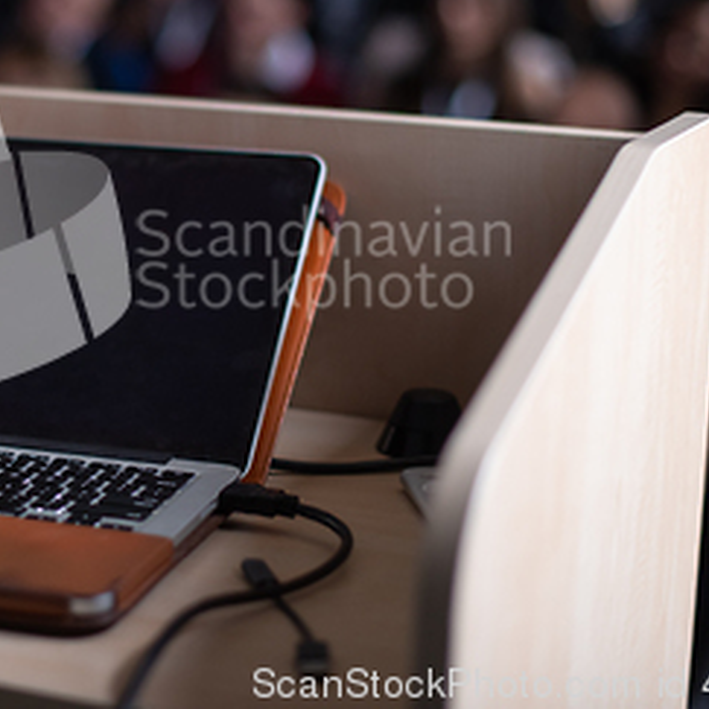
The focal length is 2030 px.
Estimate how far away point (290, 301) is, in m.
1.031
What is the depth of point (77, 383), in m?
1.037
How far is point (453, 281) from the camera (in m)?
1.092
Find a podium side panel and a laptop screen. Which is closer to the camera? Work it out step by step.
Podium side panel: pixel (587, 453), depth ≈ 84.7 cm
Laptop screen: pixel (106, 380), depth ≈ 103.5 cm
Depths: 84.7 < 103.5
Closer to the camera: podium side panel
